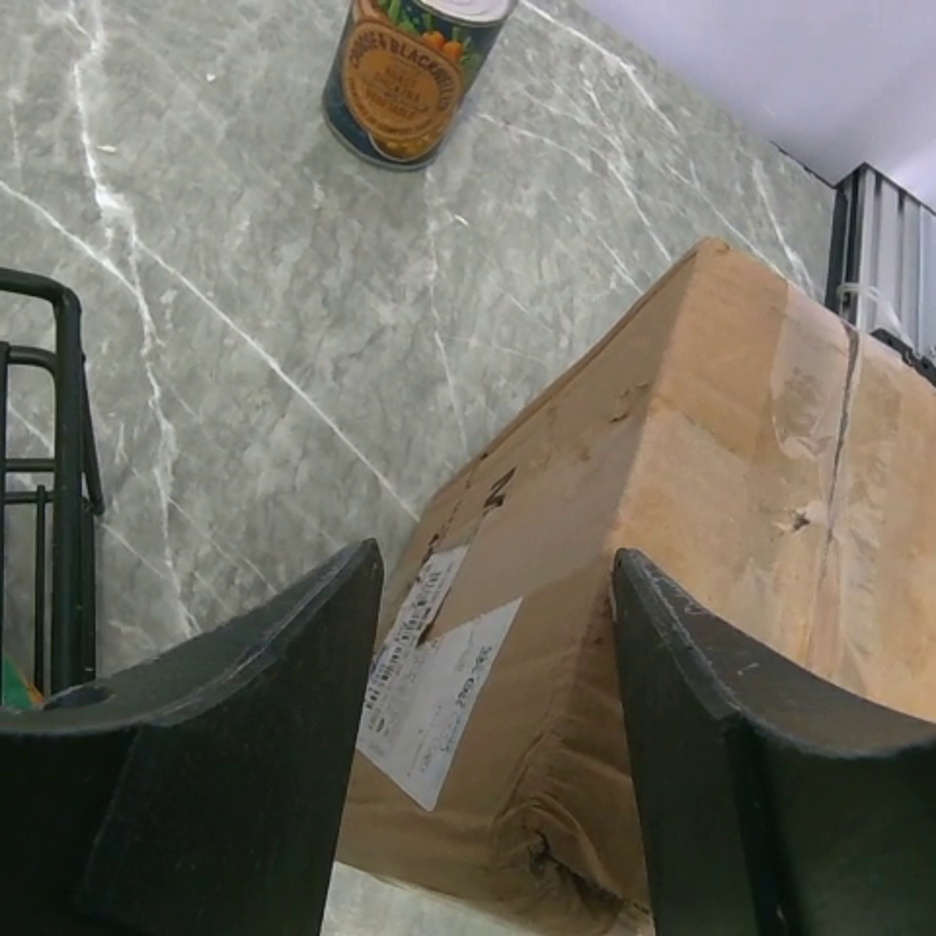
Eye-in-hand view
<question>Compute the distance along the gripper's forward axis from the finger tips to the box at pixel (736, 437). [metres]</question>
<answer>0.040m</answer>
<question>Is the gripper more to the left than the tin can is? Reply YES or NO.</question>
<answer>NO</answer>
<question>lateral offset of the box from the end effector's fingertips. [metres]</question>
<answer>0.055m right</answer>
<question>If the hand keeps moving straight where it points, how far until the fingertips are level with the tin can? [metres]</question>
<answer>0.313m</answer>
